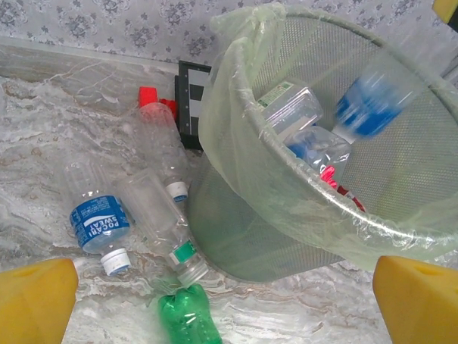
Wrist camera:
Operator: Are your fingers closer to the green bottle seen at (184,314) or the bin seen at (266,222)?
Robot: The bin.
Operator: How far must you still advance to be level with the blue-labelled bottle seen at (98,219)?
Robot: 22.0 cm.
Operator: Which direction and how far sideways to align the fingertips with the blue-labelled bottle seen at (98,219)?
Robot: Left: 14.8 cm.
